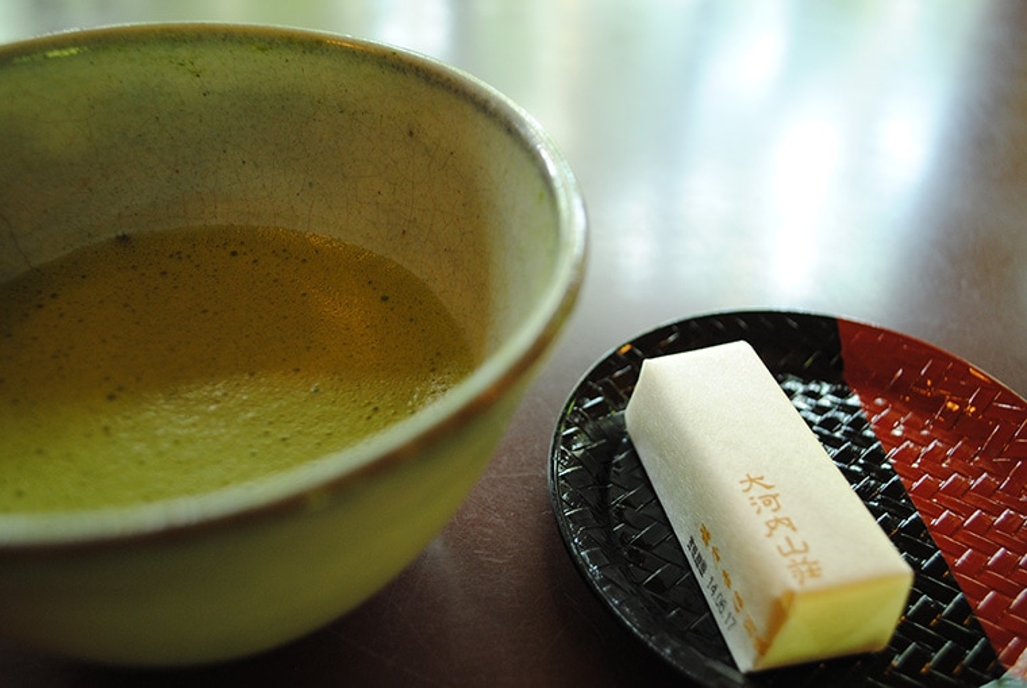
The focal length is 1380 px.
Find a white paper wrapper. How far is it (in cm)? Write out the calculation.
Position in the image: (764, 512)
Opposite edges: (664, 358), (853, 650)
Apparent size = sqrt((853 - 664)^2 + (650 - 358)^2) = 348 px
Physical size ≈ 5.6 cm
Depth = focal length * physical size / apparent size = 1380 * 5.6 / 348 = 22.2 cm
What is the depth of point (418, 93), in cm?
24.8
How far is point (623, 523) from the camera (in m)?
0.241
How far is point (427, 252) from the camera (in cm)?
26.0
